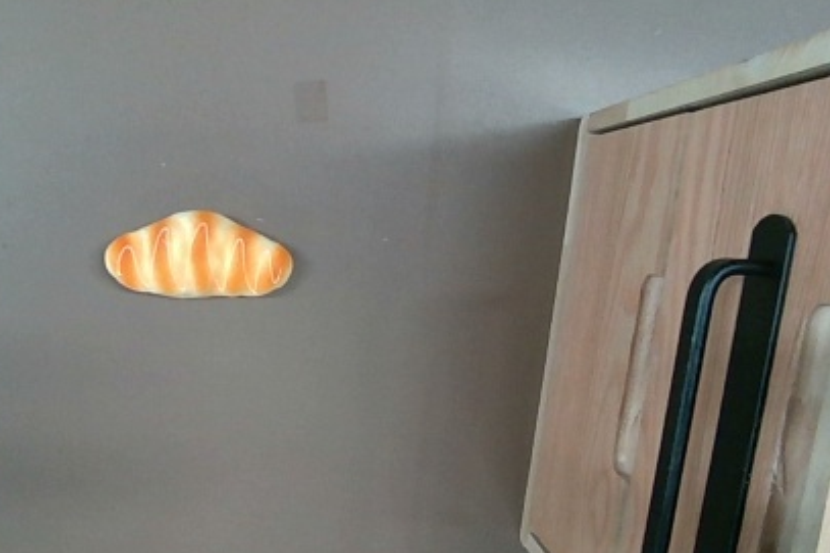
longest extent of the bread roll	5.4 inches
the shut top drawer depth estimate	14.4 inches
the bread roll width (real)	2.4 inches
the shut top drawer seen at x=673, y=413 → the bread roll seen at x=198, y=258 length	13.2 inches
